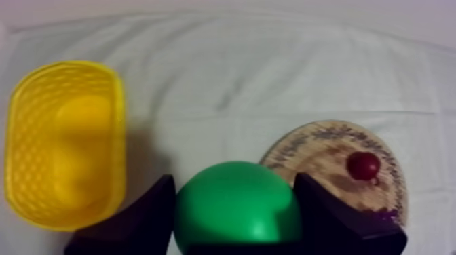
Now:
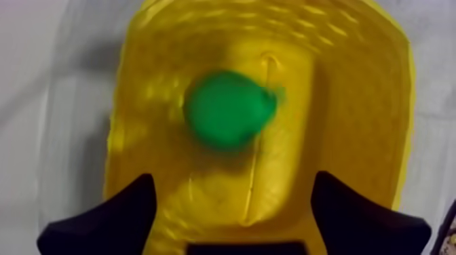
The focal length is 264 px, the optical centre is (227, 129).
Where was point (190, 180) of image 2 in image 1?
[56, 180]
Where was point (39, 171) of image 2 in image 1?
out of view
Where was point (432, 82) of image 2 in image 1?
[206, 93]
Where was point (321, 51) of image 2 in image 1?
[111, 93]
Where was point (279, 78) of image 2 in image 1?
[96, 114]
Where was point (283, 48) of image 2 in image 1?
[97, 97]
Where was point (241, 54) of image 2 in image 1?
[76, 104]
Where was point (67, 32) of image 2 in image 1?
out of view
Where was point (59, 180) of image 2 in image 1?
out of view
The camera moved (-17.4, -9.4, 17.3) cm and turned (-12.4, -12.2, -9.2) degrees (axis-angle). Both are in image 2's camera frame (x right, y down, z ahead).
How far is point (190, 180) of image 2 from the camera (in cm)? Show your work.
Match in image 1: (56, 180)
Lens distortion: too large to triangulate
Depth by eye ≈ 26.3 cm
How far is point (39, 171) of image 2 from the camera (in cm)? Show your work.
Match in image 1: out of view, so can't triangulate
Depth by eye ≈ 28.8 cm
